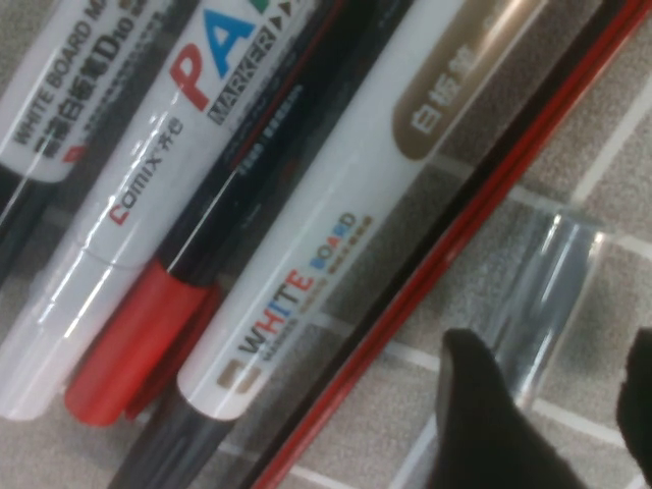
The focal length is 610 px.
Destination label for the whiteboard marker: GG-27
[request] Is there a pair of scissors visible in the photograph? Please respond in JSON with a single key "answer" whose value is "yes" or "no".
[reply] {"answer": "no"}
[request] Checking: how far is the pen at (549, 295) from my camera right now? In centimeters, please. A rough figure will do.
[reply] Around 12 centimetres.
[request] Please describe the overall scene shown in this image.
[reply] Several markers and pens lie side by side, running diagonally across a speckled grey surface marked with pale lines. To their right is a clear, shiny, tube-like object, and a thin red and black object lies between it and the markers. Dark, blurred gripper fingers extend into view at the lower right.
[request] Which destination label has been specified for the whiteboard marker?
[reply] GG-27
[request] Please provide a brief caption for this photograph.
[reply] Assorted markers on a grey surface
